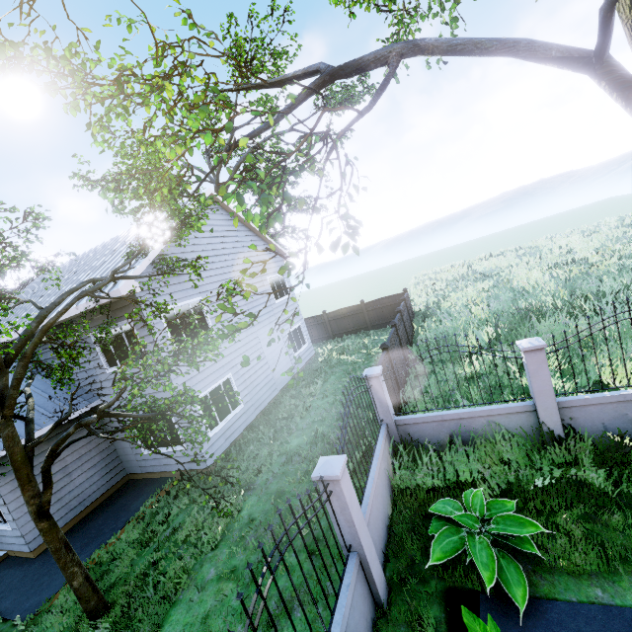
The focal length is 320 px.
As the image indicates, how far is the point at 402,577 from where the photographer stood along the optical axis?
16.9 feet

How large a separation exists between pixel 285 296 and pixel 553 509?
45.3ft

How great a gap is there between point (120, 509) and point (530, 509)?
1084 cm

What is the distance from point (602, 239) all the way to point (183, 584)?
30284 millimetres

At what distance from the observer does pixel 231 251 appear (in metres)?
13.7

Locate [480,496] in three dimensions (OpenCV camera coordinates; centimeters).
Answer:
(280, 307, 538)

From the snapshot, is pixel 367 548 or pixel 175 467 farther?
pixel 175 467

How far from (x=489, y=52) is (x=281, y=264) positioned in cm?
1404

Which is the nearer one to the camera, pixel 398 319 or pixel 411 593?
pixel 411 593

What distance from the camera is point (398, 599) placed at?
4855mm

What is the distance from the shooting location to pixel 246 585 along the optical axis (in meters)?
5.75

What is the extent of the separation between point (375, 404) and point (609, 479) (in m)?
4.21

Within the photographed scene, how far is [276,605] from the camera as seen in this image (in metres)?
5.14

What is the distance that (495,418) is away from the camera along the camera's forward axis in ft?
22.6

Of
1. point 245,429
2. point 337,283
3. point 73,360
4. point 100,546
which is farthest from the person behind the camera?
point 337,283

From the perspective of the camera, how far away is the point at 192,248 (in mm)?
11539

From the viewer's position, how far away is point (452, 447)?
738 cm

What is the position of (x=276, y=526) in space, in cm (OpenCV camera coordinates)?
(-87, 457, 685)

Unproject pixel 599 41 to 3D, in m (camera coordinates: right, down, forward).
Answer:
(3.60, -3.48, 4.01)

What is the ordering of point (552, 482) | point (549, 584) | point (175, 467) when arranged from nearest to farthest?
1. point (549, 584)
2. point (552, 482)
3. point (175, 467)

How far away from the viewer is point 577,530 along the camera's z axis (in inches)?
197

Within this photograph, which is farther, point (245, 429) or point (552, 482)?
point (245, 429)

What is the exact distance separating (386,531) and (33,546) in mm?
9704
